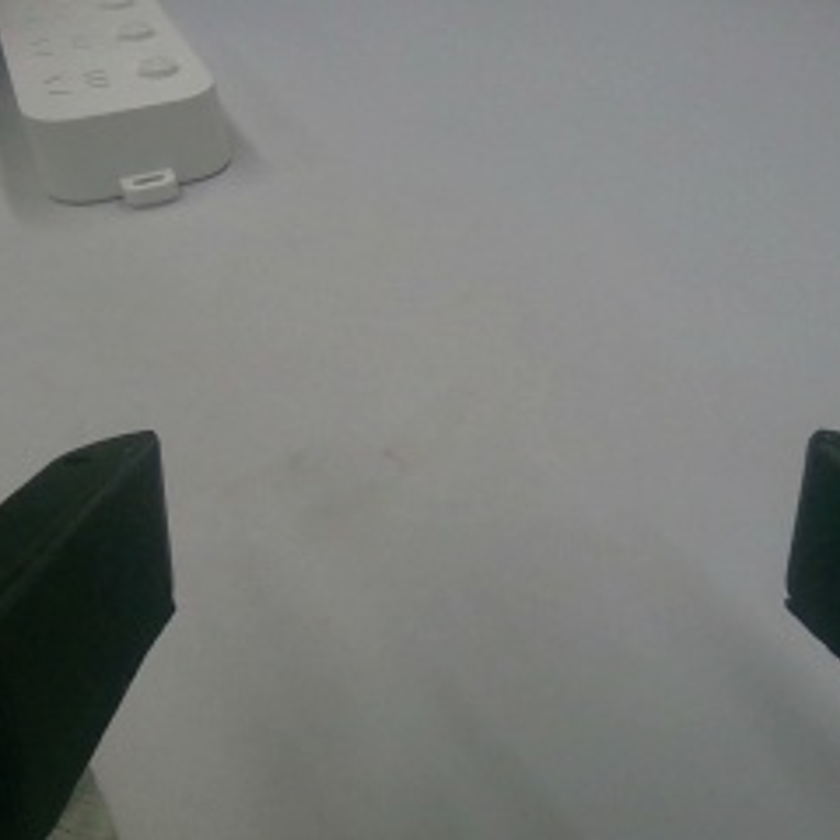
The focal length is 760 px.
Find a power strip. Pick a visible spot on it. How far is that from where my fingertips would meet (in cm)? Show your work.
Where the fingertips would meet: at (457, 463), depth ≈ 11.2 cm
Power strip: at (113, 82), depth ≈ 27.5 cm
Ahead = object depth - fingertip depth = 27.5 - 11.2 = 16.3 cm
Right of the fingertips ≈ -11.2 cm
Down from the fingertips ≈ -12.9 cm
Straight-line distance = √(ahead² + right² + down²) = √(16.3² + (-11.2)² + (-12.9)²) = 23.6 cm
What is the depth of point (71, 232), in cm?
26.0
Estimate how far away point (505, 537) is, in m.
0.17
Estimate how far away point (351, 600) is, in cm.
15.9
